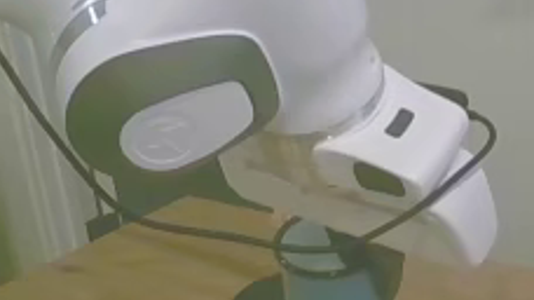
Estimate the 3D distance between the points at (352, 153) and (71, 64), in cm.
16.2
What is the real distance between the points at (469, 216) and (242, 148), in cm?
16.5
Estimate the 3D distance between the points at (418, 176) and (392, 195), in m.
0.03
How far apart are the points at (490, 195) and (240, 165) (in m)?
0.18
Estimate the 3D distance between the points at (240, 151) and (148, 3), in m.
0.19
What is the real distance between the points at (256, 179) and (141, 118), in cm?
19.5
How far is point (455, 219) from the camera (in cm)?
53.7
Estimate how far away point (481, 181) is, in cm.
55.5
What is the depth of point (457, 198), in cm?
53.9
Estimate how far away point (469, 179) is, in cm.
54.7
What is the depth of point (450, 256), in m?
0.57
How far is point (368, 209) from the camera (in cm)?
59.0
